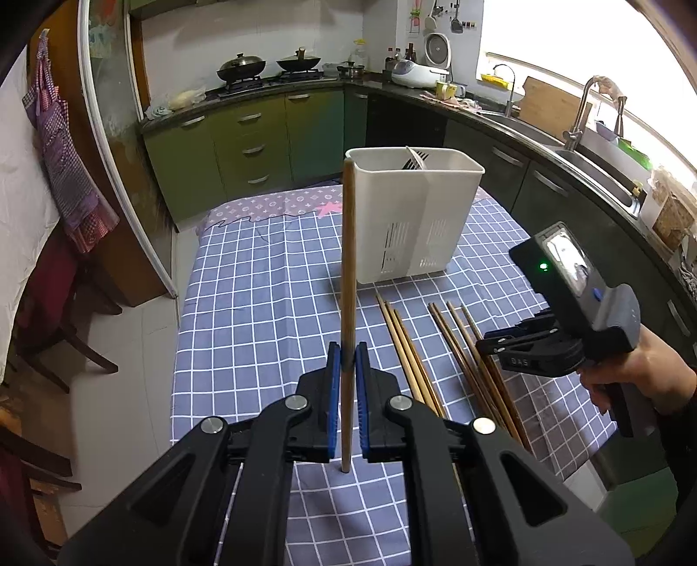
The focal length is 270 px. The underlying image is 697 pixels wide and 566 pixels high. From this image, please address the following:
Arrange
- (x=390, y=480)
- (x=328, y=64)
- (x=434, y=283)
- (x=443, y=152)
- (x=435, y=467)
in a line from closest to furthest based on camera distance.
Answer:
(x=435, y=467)
(x=390, y=480)
(x=443, y=152)
(x=434, y=283)
(x=328, y=64)

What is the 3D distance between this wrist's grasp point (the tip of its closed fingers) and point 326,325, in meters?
0.17

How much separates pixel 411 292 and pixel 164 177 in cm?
164.4

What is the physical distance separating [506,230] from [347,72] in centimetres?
176.7

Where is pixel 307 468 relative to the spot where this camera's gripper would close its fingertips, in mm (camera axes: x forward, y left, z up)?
(69, 35, -131)

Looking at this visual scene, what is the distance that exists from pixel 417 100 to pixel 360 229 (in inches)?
42.20

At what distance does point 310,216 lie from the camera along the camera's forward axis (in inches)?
17.28

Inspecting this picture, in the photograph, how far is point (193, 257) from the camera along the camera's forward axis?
1.43 metres

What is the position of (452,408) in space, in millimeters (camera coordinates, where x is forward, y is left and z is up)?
(238, -109, -126)

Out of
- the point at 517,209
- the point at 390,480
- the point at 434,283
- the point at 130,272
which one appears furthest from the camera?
the point at 130,272

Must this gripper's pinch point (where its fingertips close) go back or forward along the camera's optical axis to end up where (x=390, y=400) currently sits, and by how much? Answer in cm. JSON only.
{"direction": "back", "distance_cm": 5.7}

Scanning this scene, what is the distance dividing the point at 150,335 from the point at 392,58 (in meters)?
2.28

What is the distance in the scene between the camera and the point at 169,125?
1.06 meters

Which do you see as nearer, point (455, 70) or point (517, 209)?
point (517, 209)

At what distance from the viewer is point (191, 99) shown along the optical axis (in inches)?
45.91

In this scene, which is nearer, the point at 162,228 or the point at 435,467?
the point at 435,467

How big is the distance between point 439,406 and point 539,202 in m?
0.81

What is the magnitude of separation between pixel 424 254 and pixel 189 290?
323 mm

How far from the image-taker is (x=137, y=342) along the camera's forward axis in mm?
1032

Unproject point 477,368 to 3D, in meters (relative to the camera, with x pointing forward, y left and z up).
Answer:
(0.265, -0.147, -0.093)

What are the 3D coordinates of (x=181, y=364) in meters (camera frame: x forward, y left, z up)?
(0.261, 0.193, -0.093)

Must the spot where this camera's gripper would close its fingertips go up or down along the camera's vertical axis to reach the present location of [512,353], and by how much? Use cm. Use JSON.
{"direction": "down", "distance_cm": 2.0}

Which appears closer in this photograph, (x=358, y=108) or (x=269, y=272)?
(x=269, y=272)

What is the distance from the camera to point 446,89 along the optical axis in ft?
2.92

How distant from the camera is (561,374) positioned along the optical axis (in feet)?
0.46

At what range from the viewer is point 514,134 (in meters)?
0.69

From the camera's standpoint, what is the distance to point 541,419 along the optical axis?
215 millimetres
